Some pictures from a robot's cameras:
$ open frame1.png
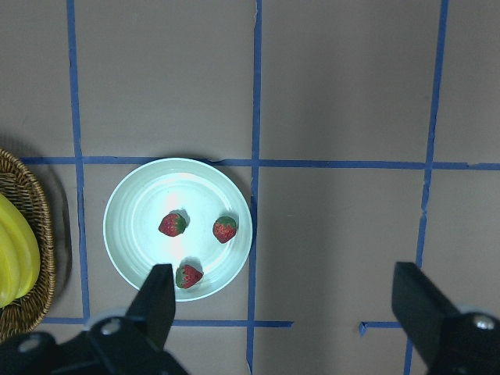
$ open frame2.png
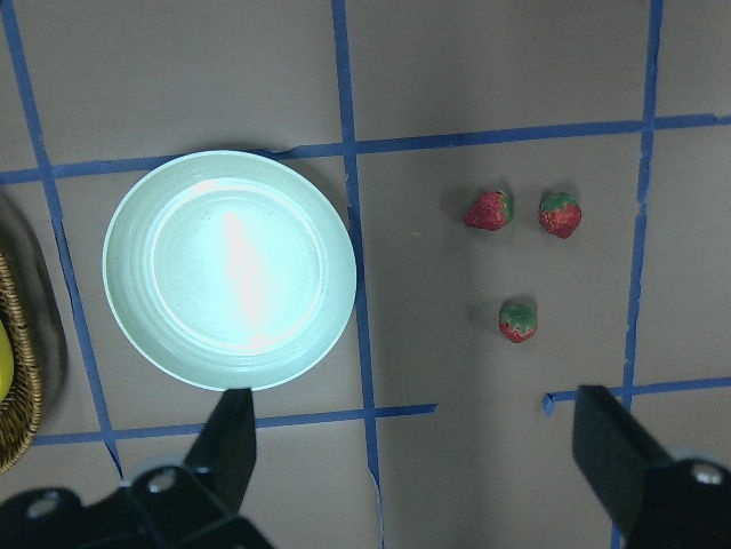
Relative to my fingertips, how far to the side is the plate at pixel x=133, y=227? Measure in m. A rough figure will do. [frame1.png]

left 0.19m

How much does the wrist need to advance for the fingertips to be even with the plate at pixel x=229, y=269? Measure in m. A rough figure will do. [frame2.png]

~0.28m

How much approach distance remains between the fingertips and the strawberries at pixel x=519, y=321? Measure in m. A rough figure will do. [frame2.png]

~0.28m

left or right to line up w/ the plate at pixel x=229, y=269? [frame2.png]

left

